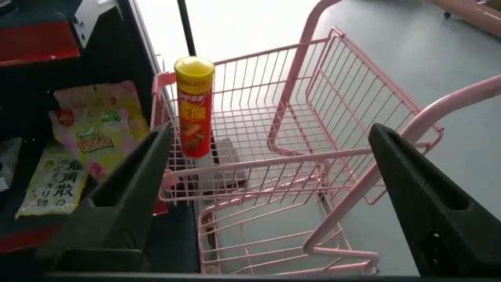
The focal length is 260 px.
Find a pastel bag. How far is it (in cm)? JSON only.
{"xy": [99, 124], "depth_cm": 54.7}
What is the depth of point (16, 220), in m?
0.587
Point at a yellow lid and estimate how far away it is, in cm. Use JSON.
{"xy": [194, 66], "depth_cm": 44.4}
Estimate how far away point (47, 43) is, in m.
0.314
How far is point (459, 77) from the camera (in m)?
1.975
